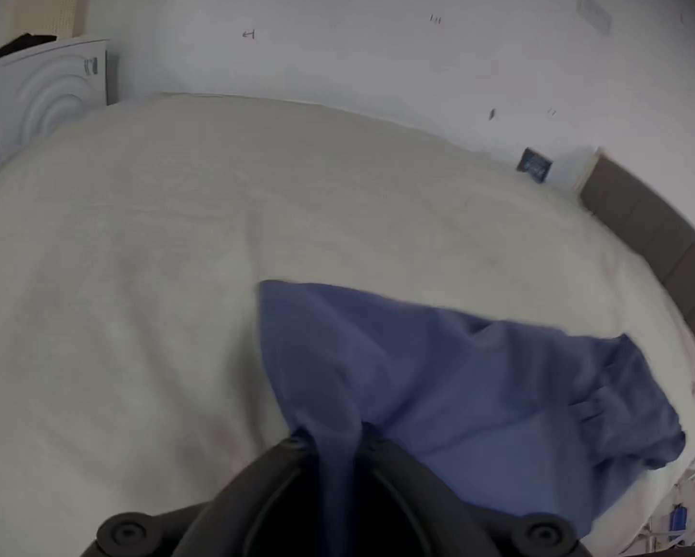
1. Pixel (199, 111) is less than 30 cm from camera, true? Write 1 for yes and 0 for no.
0
2. Pixel (149, 373) is less than 9.4 cm from camera, true? Write 1 for yes and 0 for no.
0
3. Pixel (203, 107) is less than 30 cm from camera, true? Write 1 for yes and 0 for no.
0
4. Pixel (162, 143) is less than 30 cm from camera, true? Write 1 for yes and 0 for no.
0
5. Pixel (364, 85) is less than 200 cm from camera, true? Write 1 for yes and 0 for no.
1
